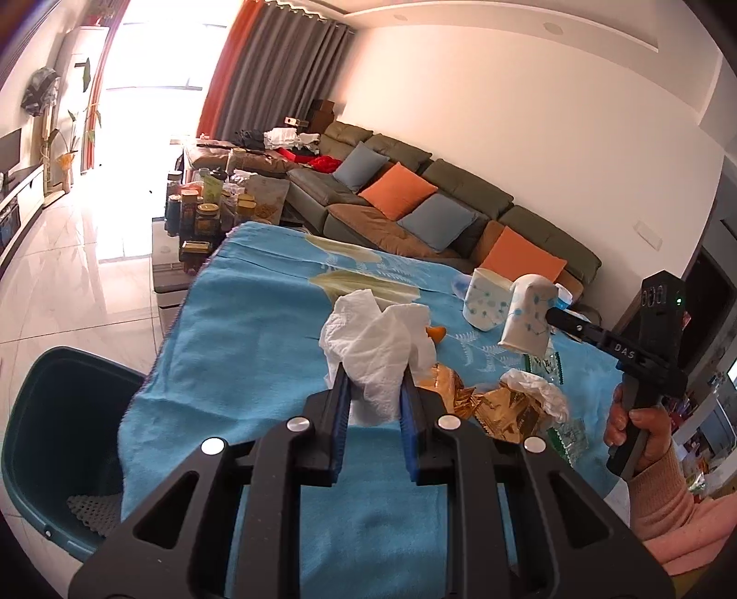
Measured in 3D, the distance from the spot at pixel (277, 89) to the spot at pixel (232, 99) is 54.2 cm.
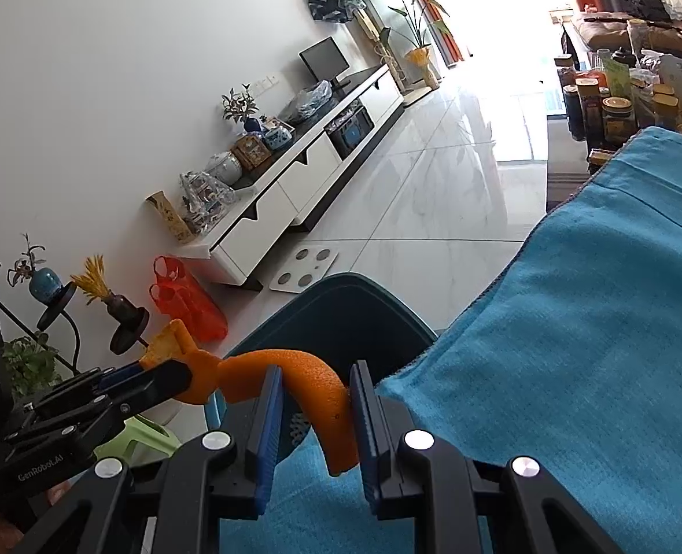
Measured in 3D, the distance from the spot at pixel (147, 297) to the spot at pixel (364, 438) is 161.8 cm.
